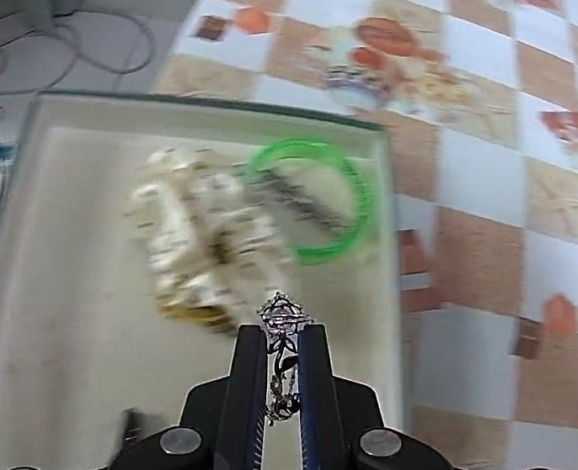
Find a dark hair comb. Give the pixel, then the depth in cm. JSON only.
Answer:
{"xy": [298, 193], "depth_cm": 30.5}

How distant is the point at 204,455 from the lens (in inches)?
3.09

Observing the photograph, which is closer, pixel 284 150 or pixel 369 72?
pixel 284 150

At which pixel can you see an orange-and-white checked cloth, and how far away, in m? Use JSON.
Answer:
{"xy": [488, 11], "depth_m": 0.415}

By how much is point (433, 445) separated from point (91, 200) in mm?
236

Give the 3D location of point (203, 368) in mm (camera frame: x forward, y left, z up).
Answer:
(255, 43, -68)

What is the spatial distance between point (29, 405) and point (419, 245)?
9.43 inches

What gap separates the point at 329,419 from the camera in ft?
0.29

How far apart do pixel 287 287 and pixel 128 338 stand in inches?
3.41

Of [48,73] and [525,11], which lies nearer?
[525,11]

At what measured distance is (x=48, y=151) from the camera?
29.2 cm

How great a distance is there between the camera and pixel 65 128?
300 millimetres

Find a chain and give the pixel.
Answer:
(281, 318)

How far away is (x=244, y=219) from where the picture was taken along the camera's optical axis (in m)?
0.26

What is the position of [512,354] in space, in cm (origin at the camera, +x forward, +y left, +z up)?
(28.8, -13.5, -7.3)

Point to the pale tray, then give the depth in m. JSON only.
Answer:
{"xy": [0, 272], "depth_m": 0.243}

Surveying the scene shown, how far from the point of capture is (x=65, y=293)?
259mm

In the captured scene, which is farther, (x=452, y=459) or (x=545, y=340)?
(x=545, y=340)

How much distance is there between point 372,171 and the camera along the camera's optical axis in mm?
308

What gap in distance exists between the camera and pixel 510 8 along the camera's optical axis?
1.389 feet

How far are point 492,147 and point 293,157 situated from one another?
0.488 feet
